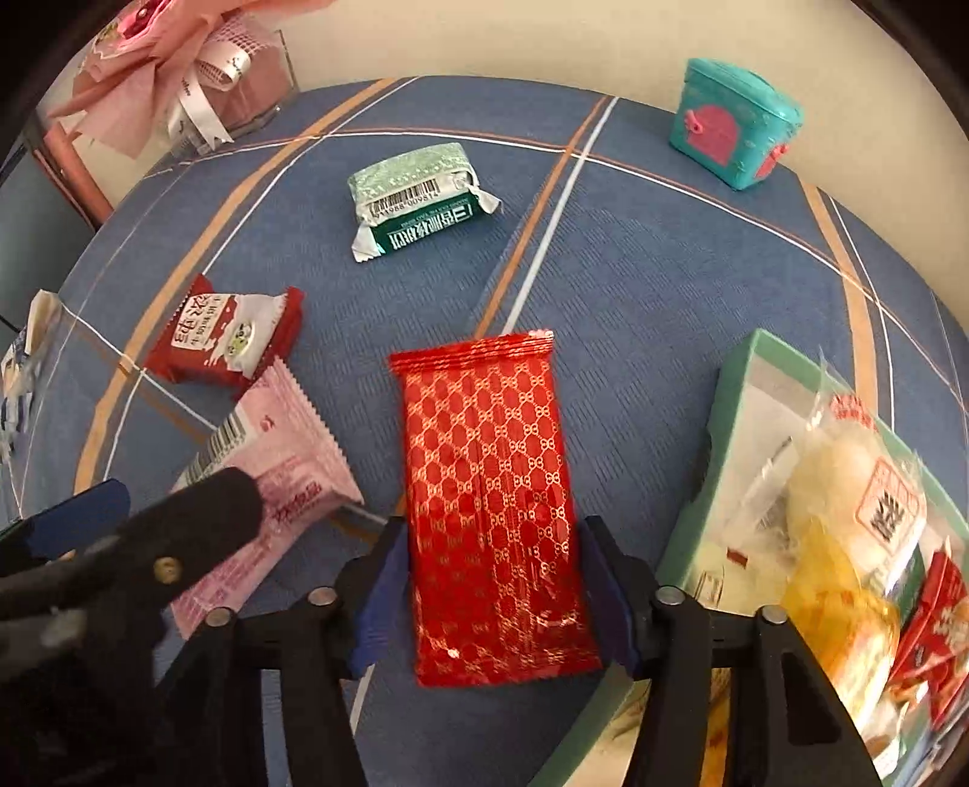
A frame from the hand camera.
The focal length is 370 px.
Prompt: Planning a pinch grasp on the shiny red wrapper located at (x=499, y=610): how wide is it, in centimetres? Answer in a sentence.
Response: Edge to edge, the shiny red wrapper located at (x=499, y=610) spans 5.1 centimetres.

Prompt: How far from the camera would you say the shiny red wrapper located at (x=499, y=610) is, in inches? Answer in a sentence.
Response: The depth of the shiny red wrapper located at (x=499, y=610) is 4.1 inches.

